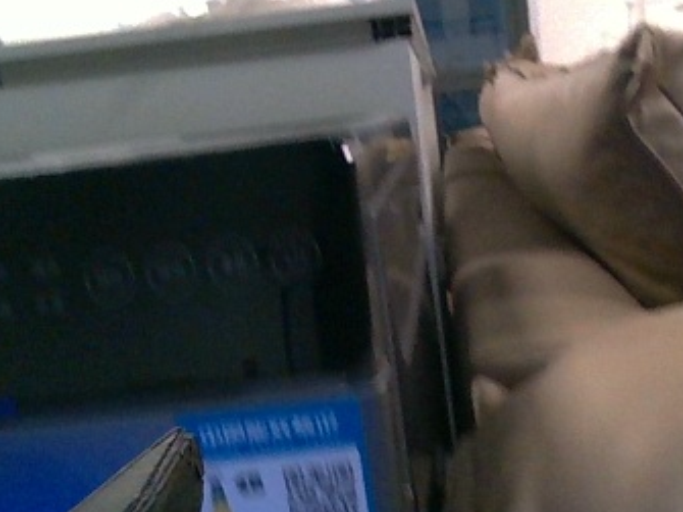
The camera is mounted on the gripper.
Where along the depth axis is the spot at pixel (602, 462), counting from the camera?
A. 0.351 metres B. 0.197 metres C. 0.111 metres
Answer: A. 0.351 metres
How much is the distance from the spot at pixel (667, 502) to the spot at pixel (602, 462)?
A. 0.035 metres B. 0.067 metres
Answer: A. 0.035 metres
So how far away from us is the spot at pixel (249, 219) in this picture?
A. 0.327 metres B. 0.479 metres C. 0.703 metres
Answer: A. 0.327 metres
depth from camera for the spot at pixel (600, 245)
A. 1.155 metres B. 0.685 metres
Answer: B. 0.685 metres
